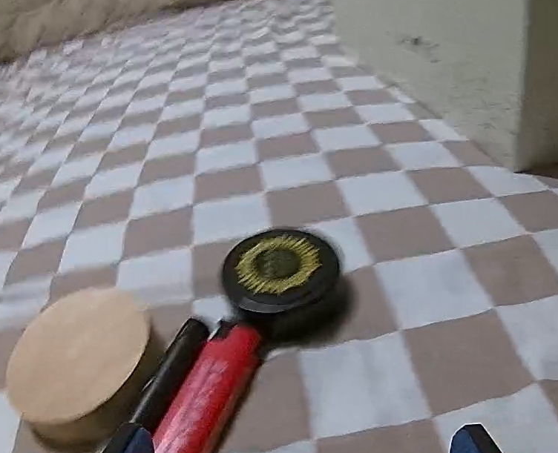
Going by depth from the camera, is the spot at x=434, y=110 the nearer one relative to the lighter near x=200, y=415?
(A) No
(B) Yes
(A) No
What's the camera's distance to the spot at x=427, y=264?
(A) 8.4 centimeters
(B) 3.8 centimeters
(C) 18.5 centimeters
(C) 18.5 centimeters
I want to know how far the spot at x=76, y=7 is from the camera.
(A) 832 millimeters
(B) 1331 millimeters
(A) 832 millimeters
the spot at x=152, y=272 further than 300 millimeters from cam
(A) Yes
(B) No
(B) No
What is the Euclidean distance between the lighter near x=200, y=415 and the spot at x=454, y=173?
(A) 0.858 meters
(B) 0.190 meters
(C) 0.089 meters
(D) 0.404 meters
(B) 0.190 meters
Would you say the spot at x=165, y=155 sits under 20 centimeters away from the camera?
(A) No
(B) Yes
(A) No
